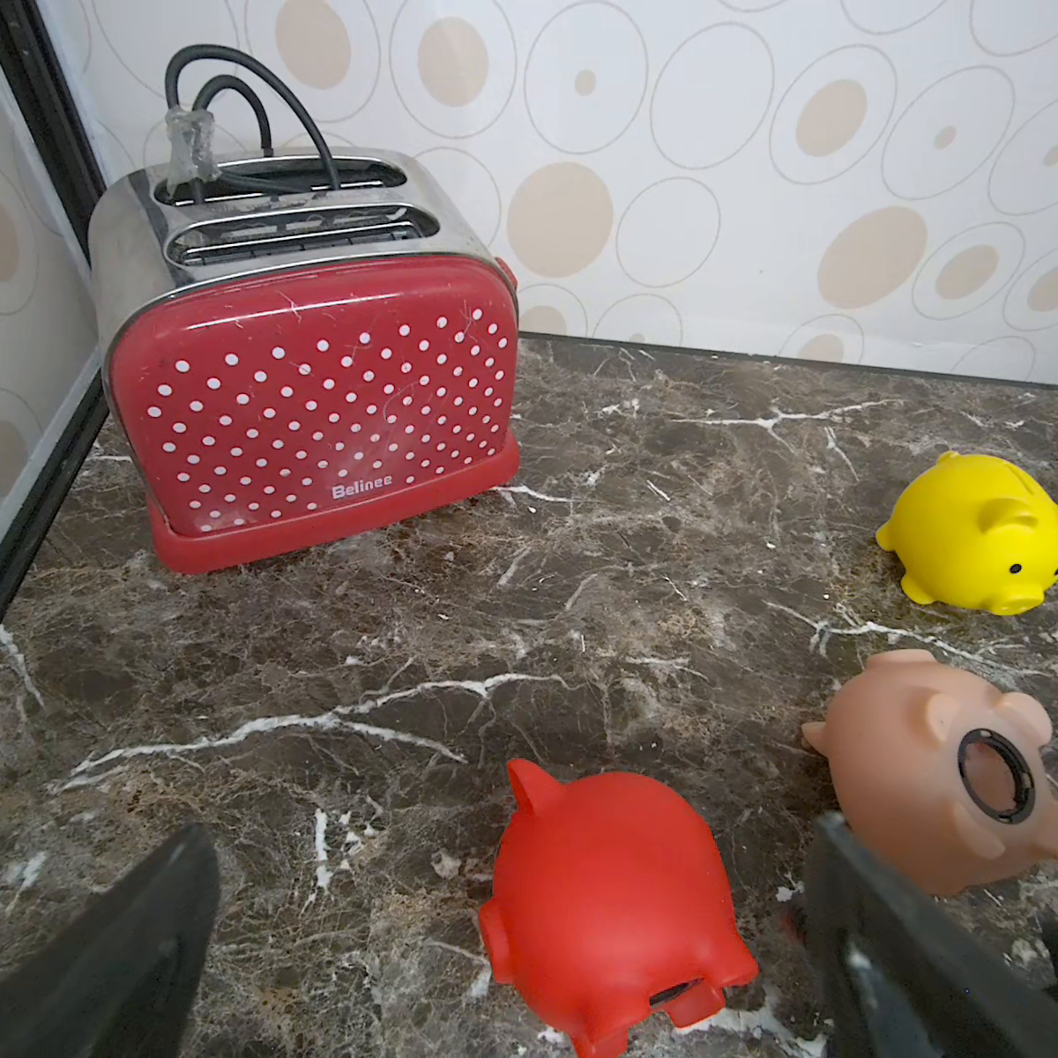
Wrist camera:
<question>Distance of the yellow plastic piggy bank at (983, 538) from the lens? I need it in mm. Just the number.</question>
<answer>426</answer>
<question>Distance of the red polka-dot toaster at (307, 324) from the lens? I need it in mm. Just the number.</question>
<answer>319</answer>
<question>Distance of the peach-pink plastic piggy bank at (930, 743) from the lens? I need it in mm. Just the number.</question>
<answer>309</answer>
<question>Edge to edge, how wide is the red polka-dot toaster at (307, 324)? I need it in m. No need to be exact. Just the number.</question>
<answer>0.23</answer>
